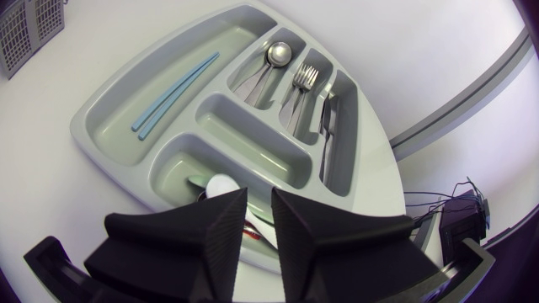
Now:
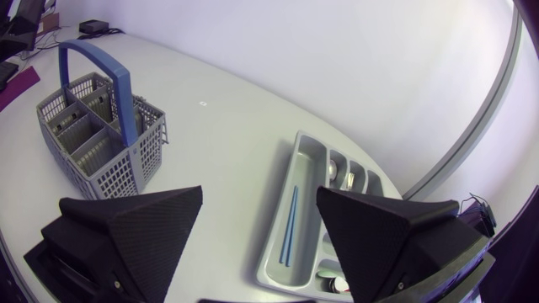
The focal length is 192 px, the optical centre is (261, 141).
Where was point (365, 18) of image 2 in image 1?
out of view
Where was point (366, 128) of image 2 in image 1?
[354, 47]
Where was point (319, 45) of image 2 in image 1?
out of view
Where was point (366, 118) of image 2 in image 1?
[354, 34]
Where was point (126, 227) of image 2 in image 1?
on the gripper
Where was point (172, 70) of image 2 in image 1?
out of view
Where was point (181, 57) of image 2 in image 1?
out of view
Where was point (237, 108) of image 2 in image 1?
out of view
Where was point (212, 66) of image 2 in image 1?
out of view
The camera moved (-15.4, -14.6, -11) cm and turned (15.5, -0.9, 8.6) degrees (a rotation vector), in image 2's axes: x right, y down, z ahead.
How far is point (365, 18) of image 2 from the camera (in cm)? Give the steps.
In image 1: out of view, so can't triangulate
Estimated depth ≈ 47.0 cm
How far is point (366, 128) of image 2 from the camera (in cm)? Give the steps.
In image 1: (354, 47)
Lens distortion: too large to triangulate
Estimated depth ≈ 68.9 cm
